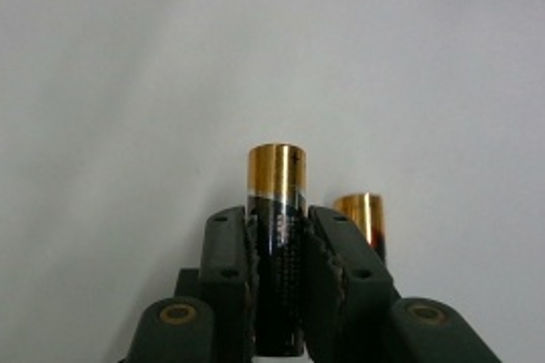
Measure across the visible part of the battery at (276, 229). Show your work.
Actual span ≈ 4.5 cm
Endpoints: (276, 144), (276, 355)
Span in the image = 355 - 144 = 211 px
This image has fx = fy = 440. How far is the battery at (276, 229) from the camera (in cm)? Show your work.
Depth = focal length × actual span / span in the image = 440 × 4.5 / 211 = 9.4 cm
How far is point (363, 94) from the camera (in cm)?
14.8
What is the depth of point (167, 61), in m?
0.148
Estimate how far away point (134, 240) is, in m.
0.133
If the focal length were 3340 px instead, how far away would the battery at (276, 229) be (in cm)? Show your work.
Depth = focal length × actual span / span in the image = 3340 × 4.5 / 211 = 71.2 cm
